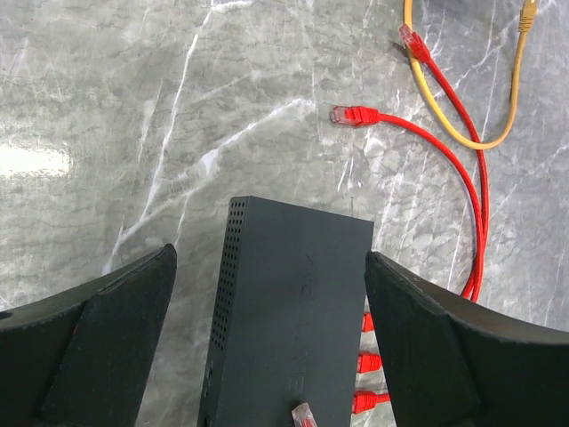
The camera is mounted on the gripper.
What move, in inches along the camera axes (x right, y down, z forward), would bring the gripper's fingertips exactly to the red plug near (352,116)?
(2.2, -3.6, 4.1)
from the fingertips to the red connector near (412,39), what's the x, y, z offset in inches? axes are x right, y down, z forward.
(4.3, -6.3, 5.1)
